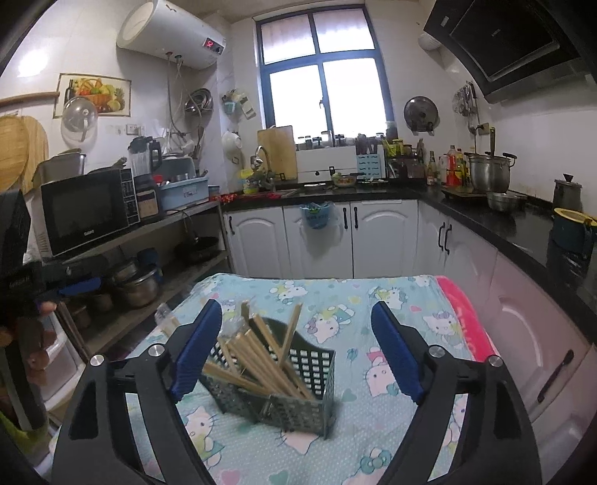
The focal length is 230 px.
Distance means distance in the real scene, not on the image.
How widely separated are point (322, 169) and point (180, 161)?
109.6 centimetres

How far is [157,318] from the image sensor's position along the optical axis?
0.231 meters

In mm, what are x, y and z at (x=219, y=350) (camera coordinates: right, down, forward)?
(-109, 149, 286)

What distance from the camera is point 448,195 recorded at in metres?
0.872

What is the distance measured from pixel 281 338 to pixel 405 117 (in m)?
1.857

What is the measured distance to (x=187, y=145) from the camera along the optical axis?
4.313ft

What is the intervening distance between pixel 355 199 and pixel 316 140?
0.814 meters

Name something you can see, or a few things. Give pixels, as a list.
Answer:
- dark green mesh utensil basket [295,388]
- microwave [88,209]

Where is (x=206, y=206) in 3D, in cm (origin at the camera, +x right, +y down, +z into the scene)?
(-55.9, -24.1, 132.9)

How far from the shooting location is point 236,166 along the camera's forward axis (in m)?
1.835

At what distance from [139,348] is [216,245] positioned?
3.546 ft

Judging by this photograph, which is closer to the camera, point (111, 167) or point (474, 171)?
point (111, 167)

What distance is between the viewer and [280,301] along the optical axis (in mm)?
597

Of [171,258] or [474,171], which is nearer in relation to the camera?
[474,171]

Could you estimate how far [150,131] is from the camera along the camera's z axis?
1192mm

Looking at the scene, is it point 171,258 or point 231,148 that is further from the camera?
point 231,148

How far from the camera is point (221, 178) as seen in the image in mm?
1697

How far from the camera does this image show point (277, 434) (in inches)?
9.59
